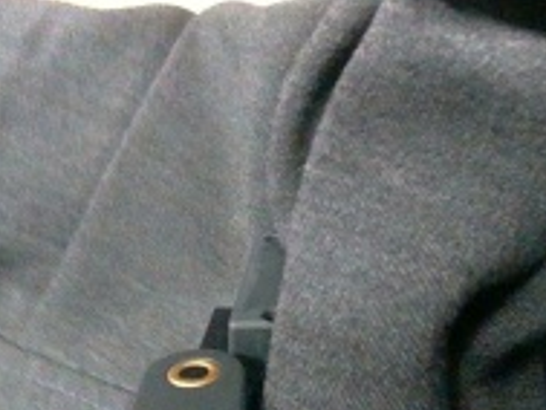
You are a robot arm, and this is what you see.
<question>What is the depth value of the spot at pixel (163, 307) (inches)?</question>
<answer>Around 4.4 inches.</answer>
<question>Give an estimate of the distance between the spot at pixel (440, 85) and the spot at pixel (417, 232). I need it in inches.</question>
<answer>Roughly 0.6 inches.</answer>
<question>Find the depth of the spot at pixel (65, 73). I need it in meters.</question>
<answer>The camera is 0.130 meters from the spot at pixel (65, 73).</answer>
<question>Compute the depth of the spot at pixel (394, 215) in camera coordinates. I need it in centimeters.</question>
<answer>The spot at pixel (394, 215) sits about 6.5 centimeters away.</answer>
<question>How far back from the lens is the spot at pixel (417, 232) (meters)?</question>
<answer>0.064 meters, roughly.</answer>
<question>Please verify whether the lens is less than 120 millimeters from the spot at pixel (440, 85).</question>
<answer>yes</answer>
